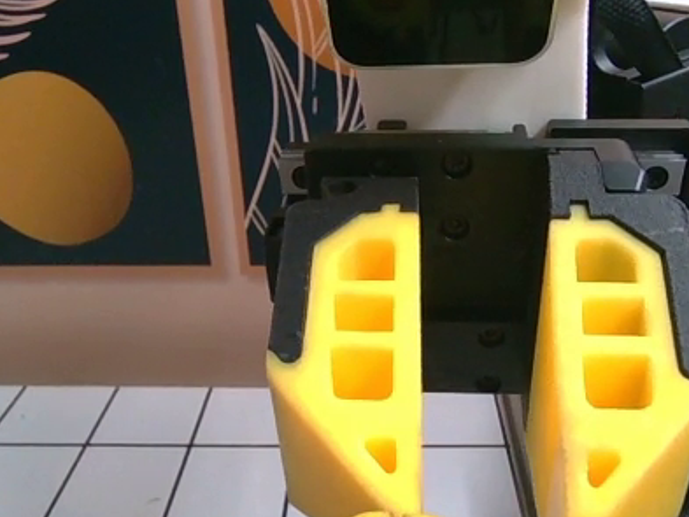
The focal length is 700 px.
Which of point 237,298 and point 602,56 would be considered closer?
point 602,56

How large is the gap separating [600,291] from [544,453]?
31 mm

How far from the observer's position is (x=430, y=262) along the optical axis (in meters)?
0.162

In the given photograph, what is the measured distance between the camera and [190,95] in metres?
0.684

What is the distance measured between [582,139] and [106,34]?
0.610 metres

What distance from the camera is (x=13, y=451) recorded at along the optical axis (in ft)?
2.160

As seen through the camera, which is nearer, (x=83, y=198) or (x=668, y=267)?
(x=668, y=267)

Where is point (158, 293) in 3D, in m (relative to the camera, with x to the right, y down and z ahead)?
(-0.203, 0.039, 0.774)

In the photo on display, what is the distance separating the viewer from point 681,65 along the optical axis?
9.43 inches

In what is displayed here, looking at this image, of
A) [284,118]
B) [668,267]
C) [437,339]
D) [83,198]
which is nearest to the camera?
[668,267]

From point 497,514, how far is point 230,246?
0.384 m

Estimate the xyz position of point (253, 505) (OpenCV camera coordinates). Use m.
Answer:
(-0.077, 0.210, 0.583)

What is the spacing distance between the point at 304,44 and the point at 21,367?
49.6cm

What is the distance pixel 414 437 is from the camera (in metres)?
0.105

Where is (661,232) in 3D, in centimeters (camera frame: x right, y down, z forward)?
(5.9, -0.5, 12.6)

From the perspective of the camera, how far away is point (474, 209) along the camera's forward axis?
154mm

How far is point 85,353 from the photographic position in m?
0.806

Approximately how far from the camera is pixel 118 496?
0.598m

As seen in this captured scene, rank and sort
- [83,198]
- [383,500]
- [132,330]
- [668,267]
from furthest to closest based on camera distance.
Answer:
[132,330] > [83,198] > [668,267] > [383,500]

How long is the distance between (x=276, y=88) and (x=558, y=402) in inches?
23.86

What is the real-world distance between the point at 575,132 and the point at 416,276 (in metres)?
0.063

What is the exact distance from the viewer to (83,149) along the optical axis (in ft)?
2.343

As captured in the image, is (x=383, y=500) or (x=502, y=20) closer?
(x=383, y=500)
